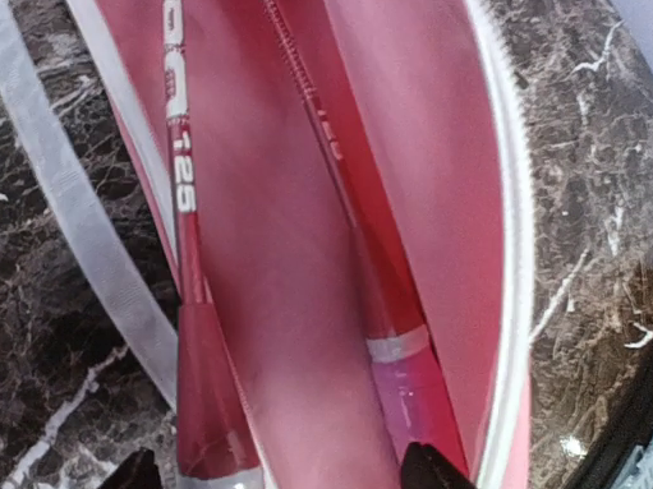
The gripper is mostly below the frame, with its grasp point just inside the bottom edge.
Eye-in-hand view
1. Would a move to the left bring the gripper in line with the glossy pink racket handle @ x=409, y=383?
no
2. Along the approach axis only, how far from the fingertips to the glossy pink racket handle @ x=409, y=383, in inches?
2.0 inches
